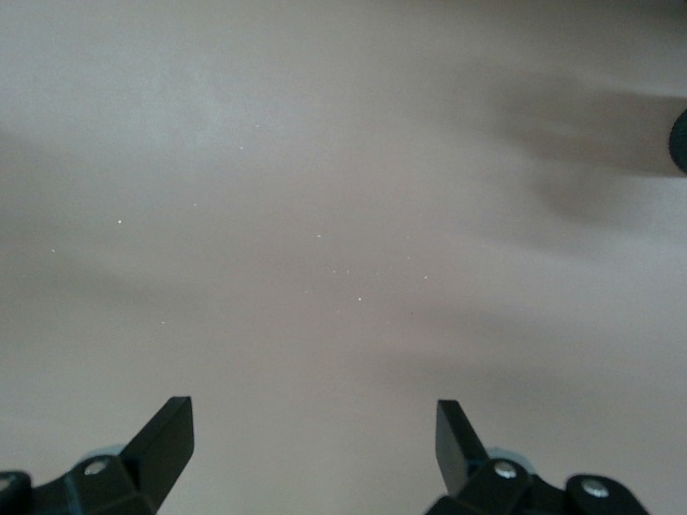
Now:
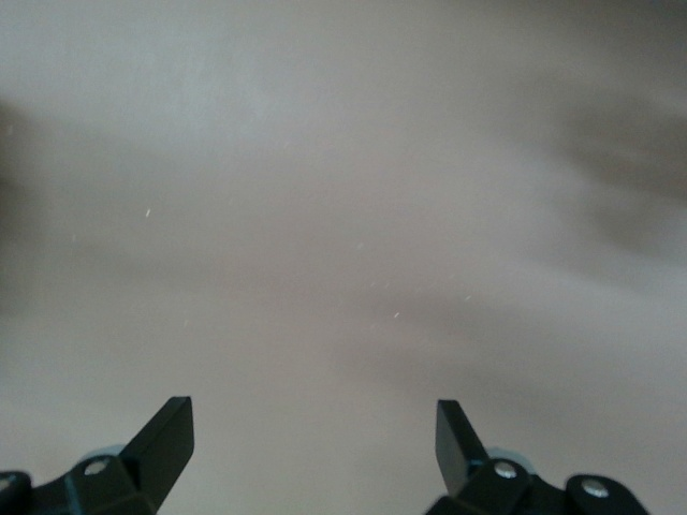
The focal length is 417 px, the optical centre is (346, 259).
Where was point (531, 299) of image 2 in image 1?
[486, 274]
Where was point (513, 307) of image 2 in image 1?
[470, 283]
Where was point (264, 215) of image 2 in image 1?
[227, 214]
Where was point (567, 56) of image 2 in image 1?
[494, 43]
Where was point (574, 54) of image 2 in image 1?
[501, 41]
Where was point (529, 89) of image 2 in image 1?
[462, 77]
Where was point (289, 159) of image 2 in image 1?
[246, 160]
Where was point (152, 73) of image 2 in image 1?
[114, 92]
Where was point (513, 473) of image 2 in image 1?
on the gripper
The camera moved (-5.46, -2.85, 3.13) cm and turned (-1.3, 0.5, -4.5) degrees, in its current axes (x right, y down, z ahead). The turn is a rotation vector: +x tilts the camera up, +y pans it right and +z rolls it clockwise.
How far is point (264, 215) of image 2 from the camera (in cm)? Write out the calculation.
In image 1: (227, 214)
Lens distortion: small
With the camera's turn undone = (227, 214) rotated by (1.3, -0.5, 4.5) degrees = (227, 195)
Disparity in x = 227 - 264 = -37 px
Pixels from centre = 227 - 346 = -119 px
Depth = (focal length · move right - pixels from centre · move ahead) / disparity = (417 · (-5.46) - (-119) · 3.13) / (-37) = (-2276.82 - (-372.47)) / (-37) = -1904.35 / (-37) = 51.5 cm
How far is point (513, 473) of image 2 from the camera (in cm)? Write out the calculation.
In image 1: it moves with the camera, so can't triangulate
Estimated depth ≈ 10.2 cm
